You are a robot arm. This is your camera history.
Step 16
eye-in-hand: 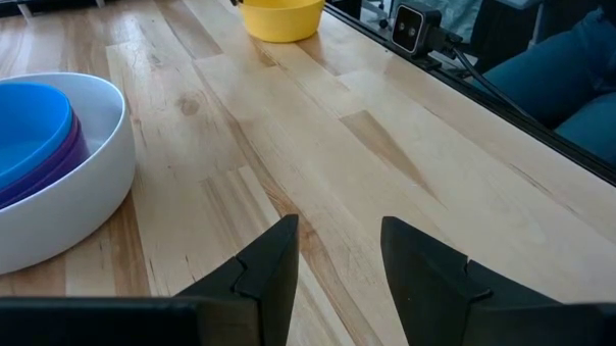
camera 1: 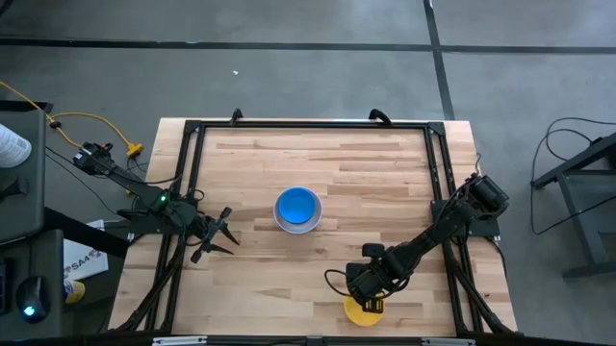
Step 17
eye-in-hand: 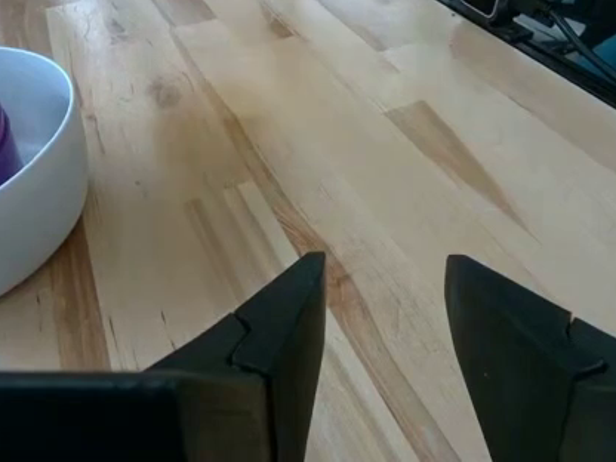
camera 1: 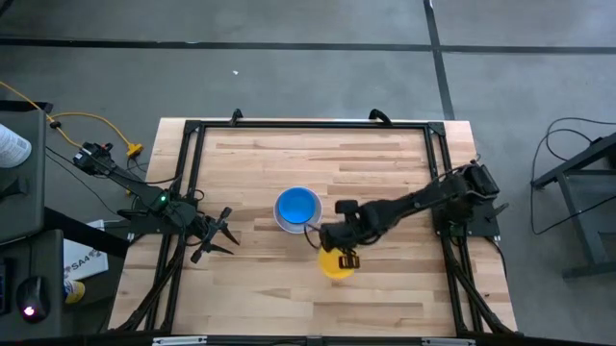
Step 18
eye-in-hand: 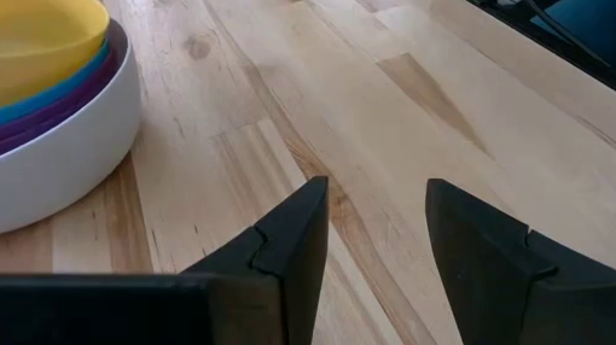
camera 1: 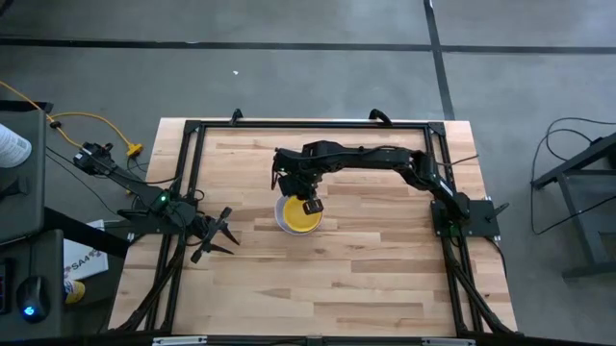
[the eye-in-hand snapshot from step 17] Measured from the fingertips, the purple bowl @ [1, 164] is 193 mm away.
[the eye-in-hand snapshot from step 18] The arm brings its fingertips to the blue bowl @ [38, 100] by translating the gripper 152 mm left, 9 mm up and 76 mm forward.
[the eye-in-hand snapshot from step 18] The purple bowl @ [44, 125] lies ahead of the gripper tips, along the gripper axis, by 76 mm.
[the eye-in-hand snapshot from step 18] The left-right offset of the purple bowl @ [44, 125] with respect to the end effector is 152 mm left.
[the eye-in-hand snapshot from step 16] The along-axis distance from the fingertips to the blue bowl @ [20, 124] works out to 151 mm.
